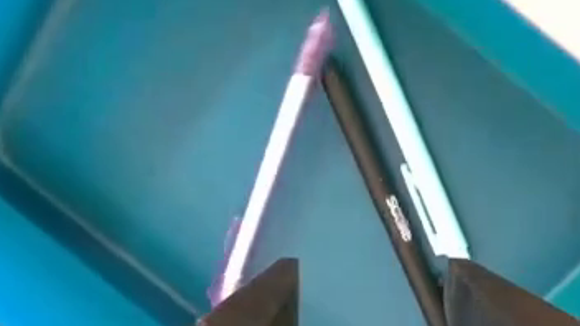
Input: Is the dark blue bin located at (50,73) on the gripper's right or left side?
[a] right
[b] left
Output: b
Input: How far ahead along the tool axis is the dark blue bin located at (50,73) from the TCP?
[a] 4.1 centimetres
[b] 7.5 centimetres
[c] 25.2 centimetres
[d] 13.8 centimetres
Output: d
